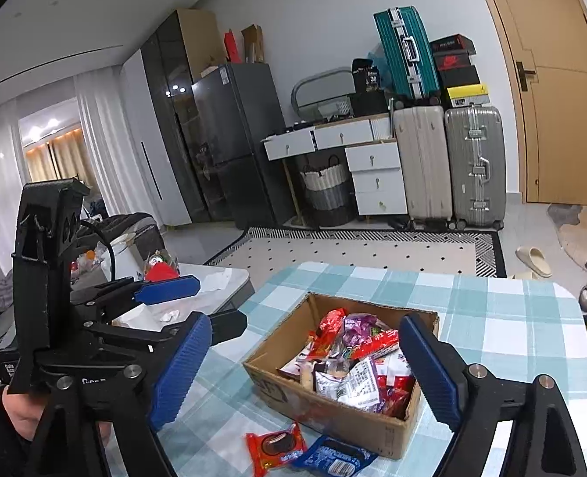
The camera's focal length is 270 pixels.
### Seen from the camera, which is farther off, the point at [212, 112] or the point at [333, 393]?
The point at [212, 112]

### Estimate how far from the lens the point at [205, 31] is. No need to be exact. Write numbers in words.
Two hundred thirty-six centimetres

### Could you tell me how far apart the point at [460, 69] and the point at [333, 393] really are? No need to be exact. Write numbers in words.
Two hundred six centimetres

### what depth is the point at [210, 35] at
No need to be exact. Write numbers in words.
Two hundred forty-one centimetres

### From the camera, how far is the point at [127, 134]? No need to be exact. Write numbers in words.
Three hundred twenty-six centimetres

